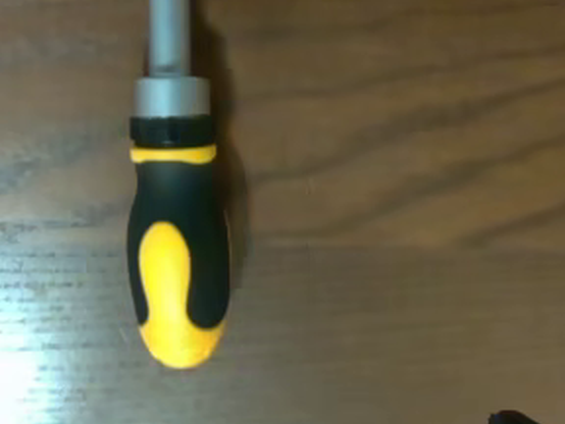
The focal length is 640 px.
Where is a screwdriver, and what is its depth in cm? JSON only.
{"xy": [175, 234], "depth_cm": 17.6}
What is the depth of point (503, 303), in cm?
22.5
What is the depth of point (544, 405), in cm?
24.1
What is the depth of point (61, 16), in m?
0.183
